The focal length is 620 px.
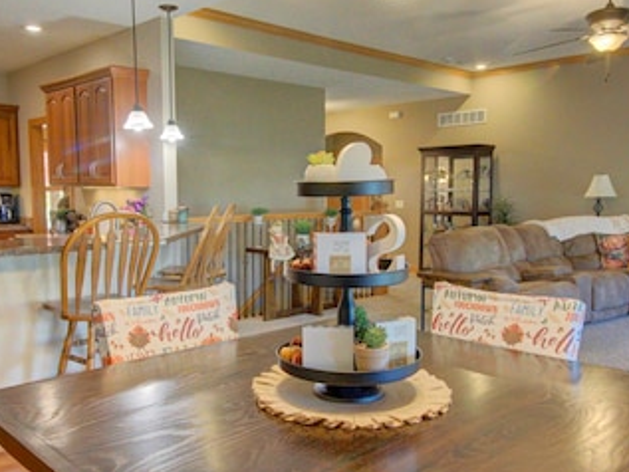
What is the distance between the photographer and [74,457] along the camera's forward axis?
1081mm

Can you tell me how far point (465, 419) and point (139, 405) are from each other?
695 mm

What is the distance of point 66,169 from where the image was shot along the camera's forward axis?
5508 mm

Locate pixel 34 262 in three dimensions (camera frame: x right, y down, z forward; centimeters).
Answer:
(-142, 14, 311)

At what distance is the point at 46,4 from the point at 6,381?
2692 millimetres

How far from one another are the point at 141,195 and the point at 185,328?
3.41 meters

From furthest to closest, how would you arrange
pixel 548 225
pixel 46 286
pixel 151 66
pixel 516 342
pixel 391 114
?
pixel 391 114 > pixel 548 225 > pixel 151 66 > pixel 46 286 > pixel 516 342

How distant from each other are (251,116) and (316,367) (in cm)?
619

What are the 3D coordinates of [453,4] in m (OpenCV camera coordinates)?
(1.13, -1.89, 5.09)

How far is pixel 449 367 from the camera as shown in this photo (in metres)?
1.63

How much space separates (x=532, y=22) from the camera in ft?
18.9

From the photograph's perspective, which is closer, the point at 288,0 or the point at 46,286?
the point at 46,286

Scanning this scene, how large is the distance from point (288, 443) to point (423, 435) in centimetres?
26

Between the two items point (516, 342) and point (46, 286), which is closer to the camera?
point (516, 342)

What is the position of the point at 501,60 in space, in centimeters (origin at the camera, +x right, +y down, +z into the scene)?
(226, -213, 757)

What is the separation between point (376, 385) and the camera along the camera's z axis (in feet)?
4.48

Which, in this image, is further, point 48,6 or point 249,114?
point 249,114

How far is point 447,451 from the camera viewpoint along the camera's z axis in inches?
43.9

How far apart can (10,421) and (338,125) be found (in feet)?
29.8

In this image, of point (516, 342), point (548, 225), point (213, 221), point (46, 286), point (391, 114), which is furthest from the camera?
point (391, 114)

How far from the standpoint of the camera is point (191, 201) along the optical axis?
6667 millimetres

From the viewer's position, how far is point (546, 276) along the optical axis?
19.0 ft

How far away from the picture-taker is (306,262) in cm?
135
